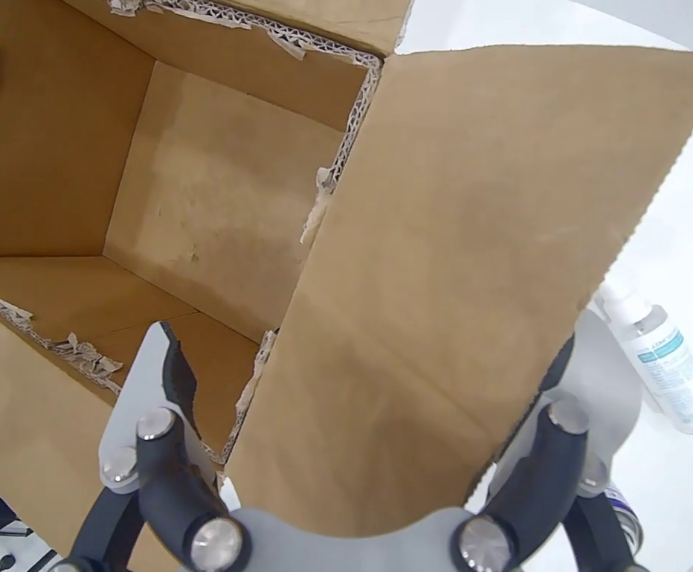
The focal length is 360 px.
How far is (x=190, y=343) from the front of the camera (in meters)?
0.322

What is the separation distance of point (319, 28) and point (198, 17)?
0.082 m

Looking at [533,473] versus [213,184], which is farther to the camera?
[213,184]

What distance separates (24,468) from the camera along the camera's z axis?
24.8 cm

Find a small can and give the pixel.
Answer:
(624, 514)

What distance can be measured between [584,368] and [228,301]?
1.118 ft

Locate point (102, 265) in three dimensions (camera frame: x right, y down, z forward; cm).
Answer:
(-25.6, -1.9, 39.2)

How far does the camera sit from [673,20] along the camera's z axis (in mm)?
679

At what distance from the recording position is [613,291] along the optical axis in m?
0.251

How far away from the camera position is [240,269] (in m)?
0.366

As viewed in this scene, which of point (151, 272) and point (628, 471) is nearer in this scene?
point (628, 471)

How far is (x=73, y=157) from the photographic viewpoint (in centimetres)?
33.4

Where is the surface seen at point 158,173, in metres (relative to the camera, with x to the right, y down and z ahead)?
(-0.195, -0.114, 0.383)

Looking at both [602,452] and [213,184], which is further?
[213,184]

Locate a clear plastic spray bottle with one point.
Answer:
(675, 369)

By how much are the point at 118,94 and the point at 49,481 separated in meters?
0.324

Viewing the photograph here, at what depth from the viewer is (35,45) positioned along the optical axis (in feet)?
0.876

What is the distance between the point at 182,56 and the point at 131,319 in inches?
8.97

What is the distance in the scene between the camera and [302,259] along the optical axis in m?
0.343
